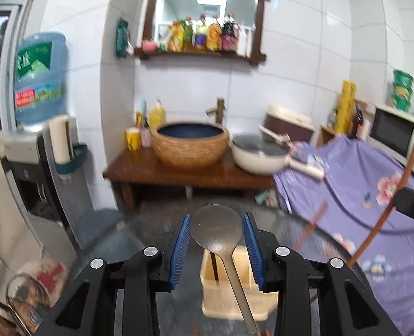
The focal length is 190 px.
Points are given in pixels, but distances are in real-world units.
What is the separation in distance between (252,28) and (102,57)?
2.788 ft

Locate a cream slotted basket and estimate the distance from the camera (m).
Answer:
[218, 298], 0.231 m

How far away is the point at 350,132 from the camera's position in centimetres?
84.2

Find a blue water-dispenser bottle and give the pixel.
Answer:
(38, 77)

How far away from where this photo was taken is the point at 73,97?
25.91 inches

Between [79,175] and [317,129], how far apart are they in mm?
1540

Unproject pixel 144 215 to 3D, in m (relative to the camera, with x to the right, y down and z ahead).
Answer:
(-0.196, 0.147, 0.544)

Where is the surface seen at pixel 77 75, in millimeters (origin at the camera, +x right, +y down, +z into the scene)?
(-606, -422, 613)

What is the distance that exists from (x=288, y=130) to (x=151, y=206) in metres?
0.763

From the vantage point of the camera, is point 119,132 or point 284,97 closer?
point 119,132

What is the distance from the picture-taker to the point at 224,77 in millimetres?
1011

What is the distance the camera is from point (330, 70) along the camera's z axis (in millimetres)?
944

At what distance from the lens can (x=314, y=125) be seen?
1132mm

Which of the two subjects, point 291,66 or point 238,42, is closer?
point 238,42

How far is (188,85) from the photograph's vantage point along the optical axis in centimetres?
103.5

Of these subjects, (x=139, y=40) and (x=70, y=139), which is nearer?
(x=70, y=139)

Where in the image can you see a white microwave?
(399, 135)

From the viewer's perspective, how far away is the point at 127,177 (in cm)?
77.2

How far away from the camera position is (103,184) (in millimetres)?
867

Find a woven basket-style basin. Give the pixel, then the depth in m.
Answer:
[189, 144], 0.743 m

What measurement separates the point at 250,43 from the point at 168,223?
104.7cm
